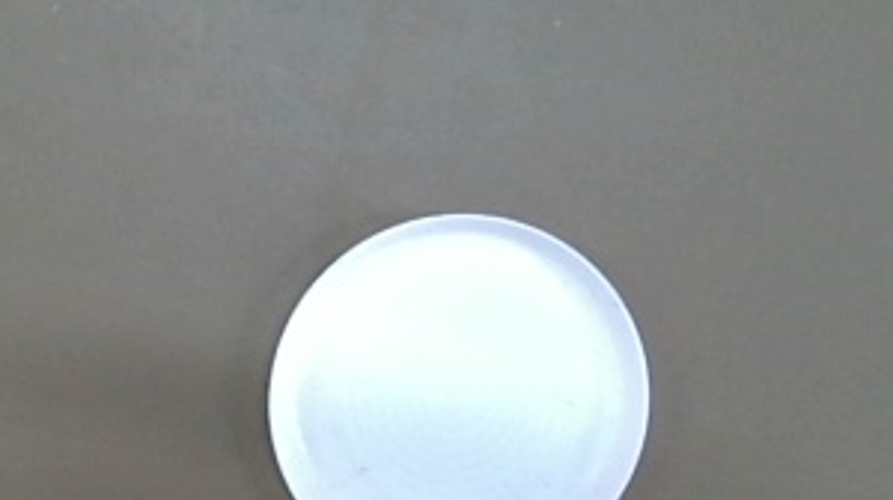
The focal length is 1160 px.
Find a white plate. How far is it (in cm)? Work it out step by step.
Position in the image: (459, 376)
Endpoints: (269, 400), (647, 400)
Apparent span = 647 - 269 = 378 px
Physical span ≈ 18.4 cm
Depth = focal length · physical span / apparent span = 1160 · 18.4 / 378 = 56.5 cm
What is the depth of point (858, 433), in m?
0.576
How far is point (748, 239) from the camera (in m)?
0.563
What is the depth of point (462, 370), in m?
0.569
